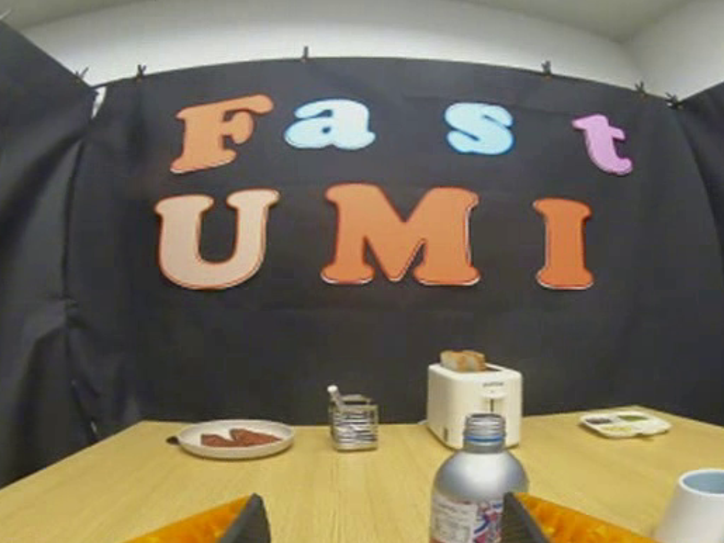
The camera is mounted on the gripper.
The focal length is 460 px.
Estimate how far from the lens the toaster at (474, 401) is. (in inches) 24.8 in.
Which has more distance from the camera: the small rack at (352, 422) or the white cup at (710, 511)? The small rack.
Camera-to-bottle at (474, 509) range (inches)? 8.4 in.
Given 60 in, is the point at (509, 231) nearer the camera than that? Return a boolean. True
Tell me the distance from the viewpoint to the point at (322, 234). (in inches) 38.3 in.
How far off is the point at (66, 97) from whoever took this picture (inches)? 38.1 in.
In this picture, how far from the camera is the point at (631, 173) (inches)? 38.8 in.
